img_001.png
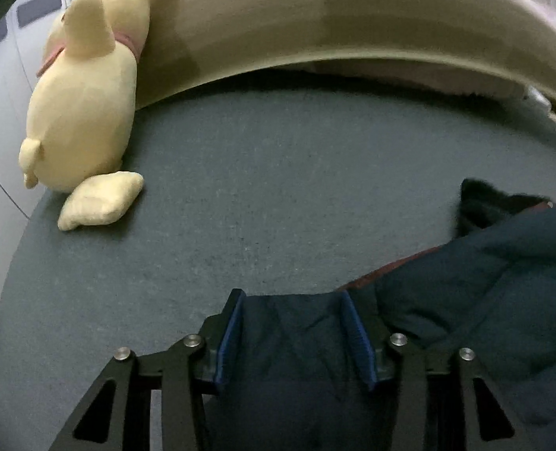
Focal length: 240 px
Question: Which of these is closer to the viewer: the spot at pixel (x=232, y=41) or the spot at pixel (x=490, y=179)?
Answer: the spot at pixel (x=490, y=179)

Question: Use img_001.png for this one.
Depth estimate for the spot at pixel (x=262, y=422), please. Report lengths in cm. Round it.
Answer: about 7 cm

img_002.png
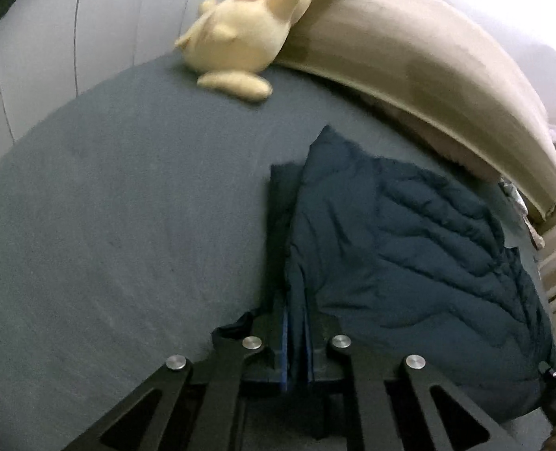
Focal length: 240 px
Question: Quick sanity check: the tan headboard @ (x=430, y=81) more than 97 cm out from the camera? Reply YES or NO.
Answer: NO

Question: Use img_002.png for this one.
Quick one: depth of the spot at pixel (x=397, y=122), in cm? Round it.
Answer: about 54 cm

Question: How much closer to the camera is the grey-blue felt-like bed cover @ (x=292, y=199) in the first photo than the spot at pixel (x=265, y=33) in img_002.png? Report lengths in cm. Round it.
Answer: 13 cm

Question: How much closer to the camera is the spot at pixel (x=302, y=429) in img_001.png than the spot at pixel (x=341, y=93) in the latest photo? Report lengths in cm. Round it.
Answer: 44 cm

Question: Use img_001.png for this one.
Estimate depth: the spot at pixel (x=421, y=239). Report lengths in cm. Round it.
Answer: about 16 cm

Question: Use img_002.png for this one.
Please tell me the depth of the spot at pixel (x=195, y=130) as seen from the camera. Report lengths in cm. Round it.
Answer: about 26 cm

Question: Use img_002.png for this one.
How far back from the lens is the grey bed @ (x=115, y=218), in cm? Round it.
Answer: about 17 cm

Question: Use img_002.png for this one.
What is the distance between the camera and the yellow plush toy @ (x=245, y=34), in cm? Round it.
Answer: about 30 cm

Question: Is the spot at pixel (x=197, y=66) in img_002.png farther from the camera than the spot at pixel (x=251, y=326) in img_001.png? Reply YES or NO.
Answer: YES

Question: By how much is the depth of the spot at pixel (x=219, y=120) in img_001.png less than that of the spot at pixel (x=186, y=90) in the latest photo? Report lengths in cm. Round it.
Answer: 4 cm

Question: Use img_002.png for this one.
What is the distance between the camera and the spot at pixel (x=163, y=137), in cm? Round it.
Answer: about 24 cm

